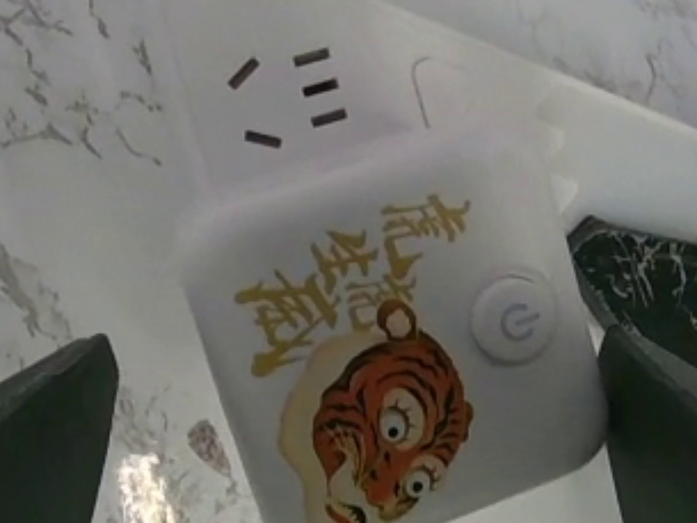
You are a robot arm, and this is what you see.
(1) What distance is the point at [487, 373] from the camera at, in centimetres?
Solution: 13.2 cm
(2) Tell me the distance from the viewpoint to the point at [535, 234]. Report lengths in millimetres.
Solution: 132 mm
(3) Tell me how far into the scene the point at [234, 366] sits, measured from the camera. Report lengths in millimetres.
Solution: 127 mm
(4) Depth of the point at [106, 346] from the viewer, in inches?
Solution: 5.8 in
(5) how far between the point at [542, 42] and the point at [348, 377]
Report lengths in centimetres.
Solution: 15.4 cm
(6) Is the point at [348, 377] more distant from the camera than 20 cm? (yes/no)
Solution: No
